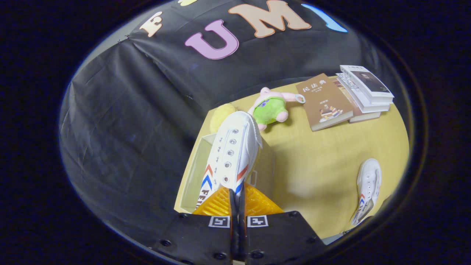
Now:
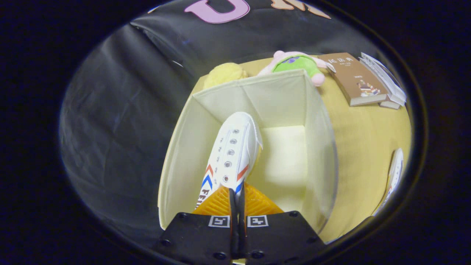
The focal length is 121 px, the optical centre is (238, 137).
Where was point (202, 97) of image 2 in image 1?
[207, 138]
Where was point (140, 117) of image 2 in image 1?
[163, 142]
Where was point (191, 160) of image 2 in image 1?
[202, 172]
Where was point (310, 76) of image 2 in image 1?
[276, 115]
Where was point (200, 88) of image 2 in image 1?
[209, 122]
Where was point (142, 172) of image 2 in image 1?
[163, 184]
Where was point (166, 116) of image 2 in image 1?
[184, 142]
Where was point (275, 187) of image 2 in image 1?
hidden
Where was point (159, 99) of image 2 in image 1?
[177, 129]
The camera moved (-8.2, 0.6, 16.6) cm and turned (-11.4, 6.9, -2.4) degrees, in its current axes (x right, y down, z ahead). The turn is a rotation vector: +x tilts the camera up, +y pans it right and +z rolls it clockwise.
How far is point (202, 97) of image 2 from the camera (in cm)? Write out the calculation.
Match in image 1: (207, 138)
Lens distortion: too large to triangulate
Estimated depth ~ 19.7 cm
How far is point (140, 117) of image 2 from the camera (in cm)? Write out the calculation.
Match in image 1: (163, 142)
Lens distortion: too large to triangulate
Estimated depth ~ 46.6 cm
